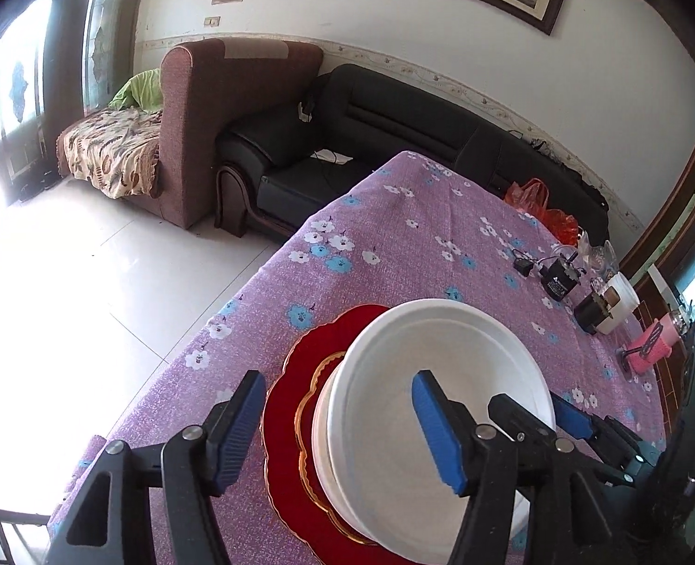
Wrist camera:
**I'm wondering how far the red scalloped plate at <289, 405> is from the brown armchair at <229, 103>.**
1264 mm

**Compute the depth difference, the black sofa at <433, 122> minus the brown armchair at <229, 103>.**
270 mm

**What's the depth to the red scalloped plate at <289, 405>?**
150 mm

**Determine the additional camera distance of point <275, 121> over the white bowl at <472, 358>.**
984 mm

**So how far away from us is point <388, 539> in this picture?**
82 mm

